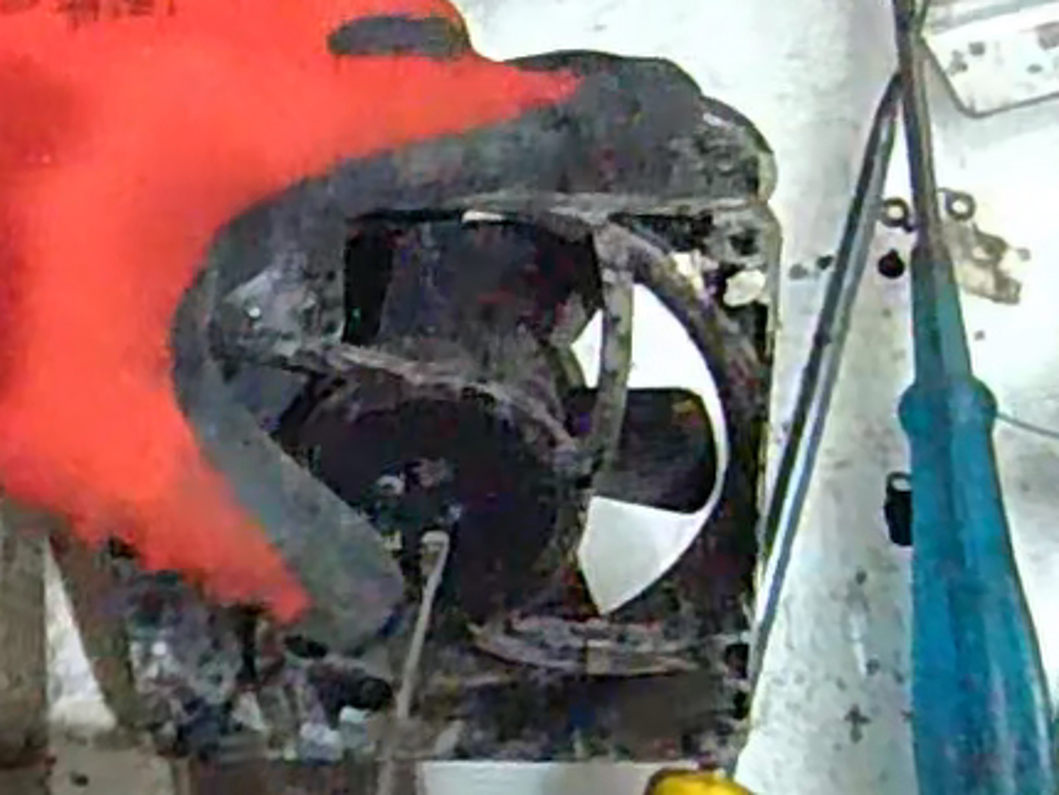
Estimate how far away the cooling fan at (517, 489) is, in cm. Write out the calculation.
Edge pixels: (121, 574), (758, 570)
Physical span: about 11.8 cm
Span in pixels = sqrt((758 - 121)^2 + (574 - 570)^2) = 637 px
Focal length: about 1480 px
Distance from the camera = focal length * physical span / span in pixels = 1480 * 11.8 / 637 = 27.4 cm
